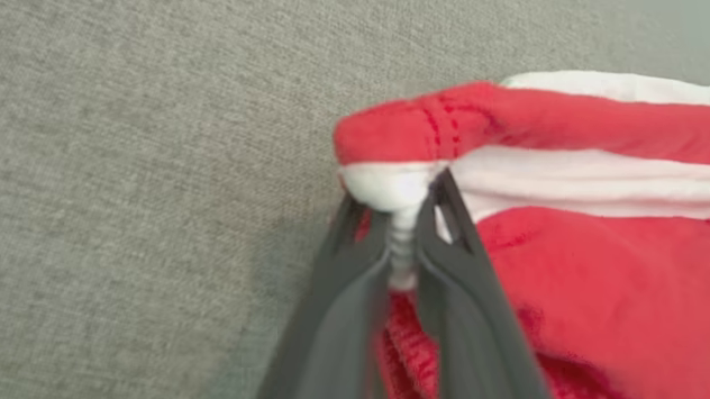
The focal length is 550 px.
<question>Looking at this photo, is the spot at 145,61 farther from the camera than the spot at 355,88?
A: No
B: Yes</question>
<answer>A</answer>
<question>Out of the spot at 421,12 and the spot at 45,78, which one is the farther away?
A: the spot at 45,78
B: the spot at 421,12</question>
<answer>B</answer>
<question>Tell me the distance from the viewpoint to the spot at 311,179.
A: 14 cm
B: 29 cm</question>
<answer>A</answer>
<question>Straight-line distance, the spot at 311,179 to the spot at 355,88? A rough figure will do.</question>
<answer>3 cm</answer>
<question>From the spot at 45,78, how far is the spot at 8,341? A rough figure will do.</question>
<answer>5 cm</answer>
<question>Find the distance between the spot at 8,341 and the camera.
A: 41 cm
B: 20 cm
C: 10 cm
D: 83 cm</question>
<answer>C</answer>
